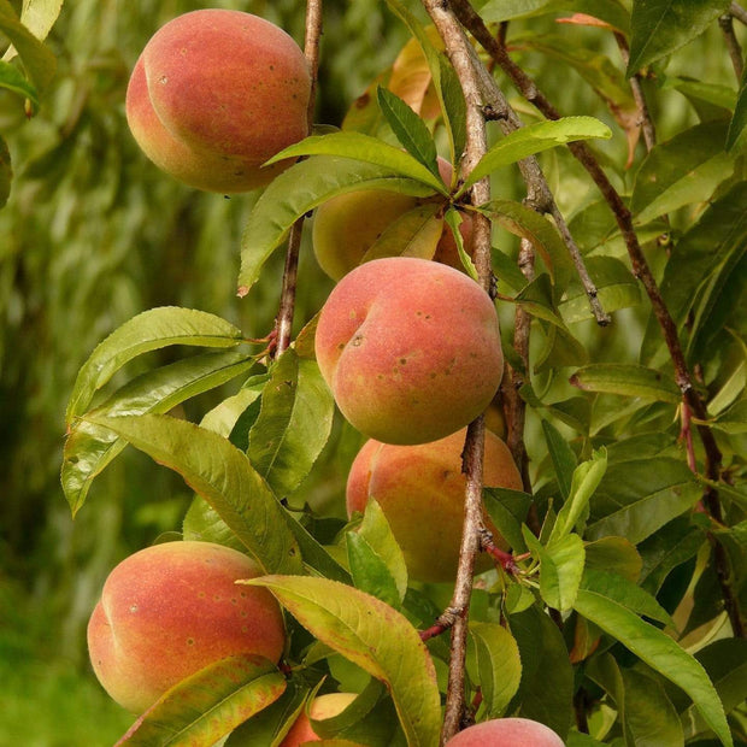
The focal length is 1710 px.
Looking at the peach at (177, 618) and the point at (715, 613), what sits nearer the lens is the peach at (177, 618).
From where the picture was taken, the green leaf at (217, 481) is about 579 mm away.
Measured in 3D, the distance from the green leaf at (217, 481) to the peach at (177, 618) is 54 mm.
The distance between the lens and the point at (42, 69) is 670 mm.
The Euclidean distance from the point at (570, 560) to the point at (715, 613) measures 298 mm.
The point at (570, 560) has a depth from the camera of 556 mm.
